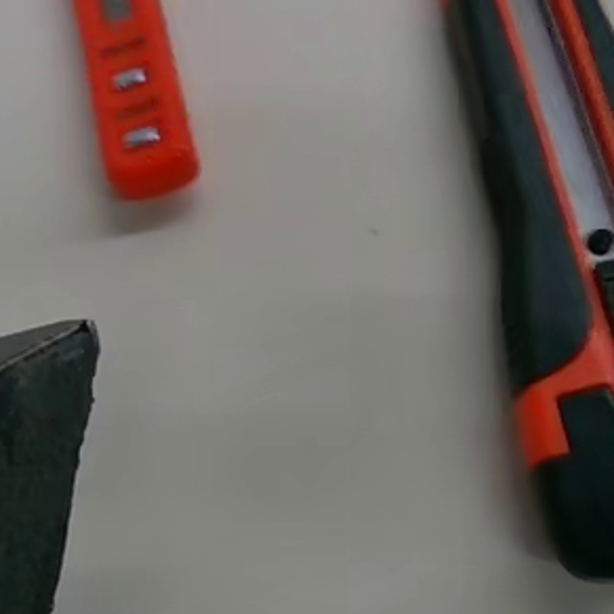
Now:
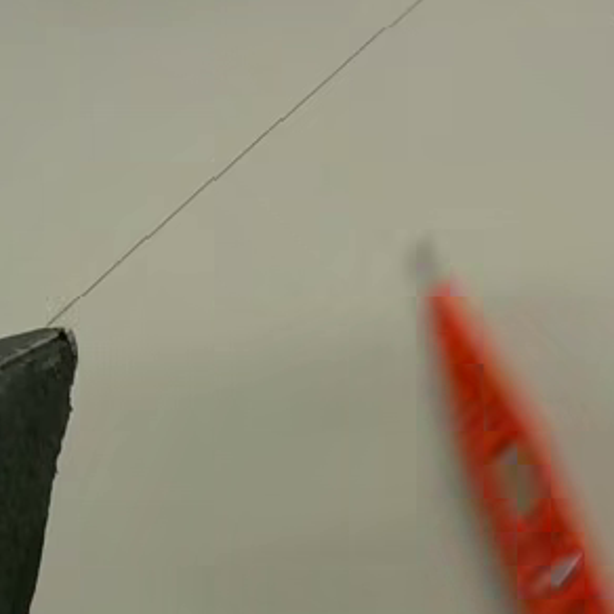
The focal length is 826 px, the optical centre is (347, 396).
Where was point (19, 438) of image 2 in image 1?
on the gripper
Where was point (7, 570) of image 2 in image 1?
on the gripper
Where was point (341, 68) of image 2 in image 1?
out of view
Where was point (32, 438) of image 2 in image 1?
on the gripper
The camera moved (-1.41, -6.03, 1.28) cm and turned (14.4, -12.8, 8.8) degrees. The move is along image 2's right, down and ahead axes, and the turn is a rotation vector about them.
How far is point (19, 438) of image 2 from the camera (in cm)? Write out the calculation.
Same point in image 1: it moves with the camera, so can't triangulate
Depth ≈ 8.0 cm
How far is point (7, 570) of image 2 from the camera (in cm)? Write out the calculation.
Same point in image 1: it moves with the camera, so can't triangulate
Depth ≈ 7.6 cm
